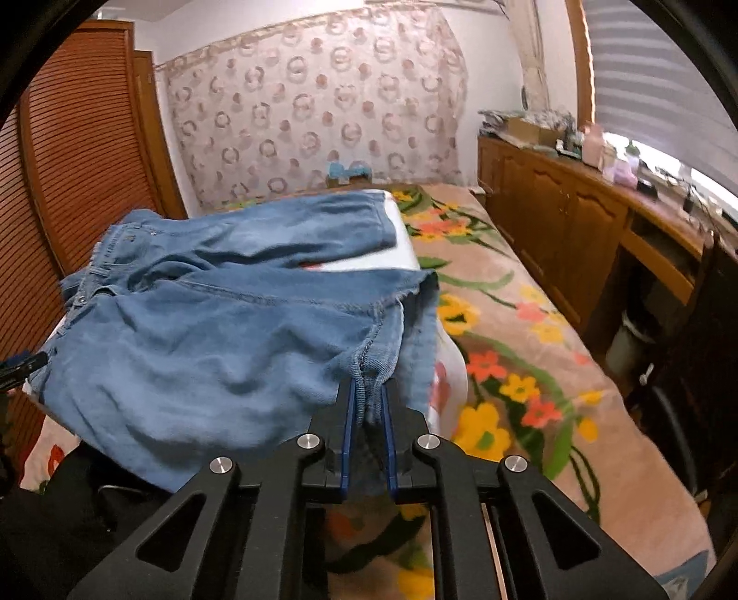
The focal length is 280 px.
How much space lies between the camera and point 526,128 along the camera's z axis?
1.275 meters

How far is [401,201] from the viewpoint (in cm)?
127.2

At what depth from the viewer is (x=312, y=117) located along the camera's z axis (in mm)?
1725

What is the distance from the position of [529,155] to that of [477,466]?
1.765 meters

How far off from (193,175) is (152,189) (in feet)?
3.564

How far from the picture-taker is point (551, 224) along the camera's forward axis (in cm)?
122.4

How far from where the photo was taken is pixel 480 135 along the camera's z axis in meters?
1.790

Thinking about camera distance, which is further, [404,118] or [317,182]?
[317,182]

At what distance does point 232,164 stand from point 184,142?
514 mm

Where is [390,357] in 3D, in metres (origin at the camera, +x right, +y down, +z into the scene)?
(0.010, 0.019, 0.124)

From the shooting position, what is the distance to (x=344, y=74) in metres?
1.507

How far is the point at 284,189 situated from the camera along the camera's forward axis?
207.9 cm

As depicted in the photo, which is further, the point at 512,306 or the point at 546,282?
the point at 546,282

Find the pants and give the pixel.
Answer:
(208, 333)

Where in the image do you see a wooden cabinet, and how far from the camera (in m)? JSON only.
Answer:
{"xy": [577, 231], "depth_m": 1.029}

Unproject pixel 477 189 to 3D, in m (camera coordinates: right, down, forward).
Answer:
(0.863, -0.982, 1.979)

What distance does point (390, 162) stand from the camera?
1.976m

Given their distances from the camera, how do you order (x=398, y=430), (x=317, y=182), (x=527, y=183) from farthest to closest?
(x=317, y=182), (x=527, y=183), (x=398, y=430)

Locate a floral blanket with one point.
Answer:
(531, 369)

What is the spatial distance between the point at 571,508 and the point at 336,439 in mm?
68
